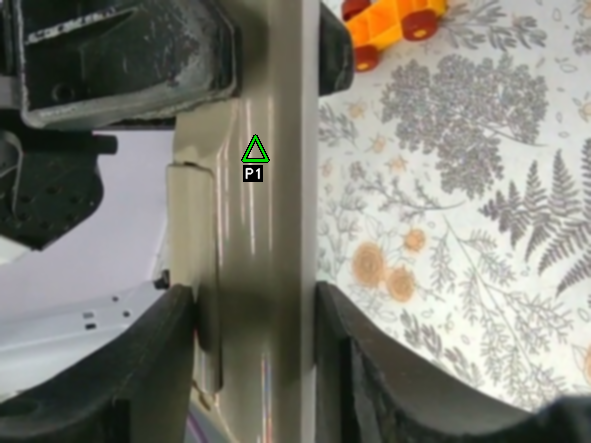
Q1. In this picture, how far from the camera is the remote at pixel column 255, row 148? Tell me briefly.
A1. Maybe 12.8 cm.

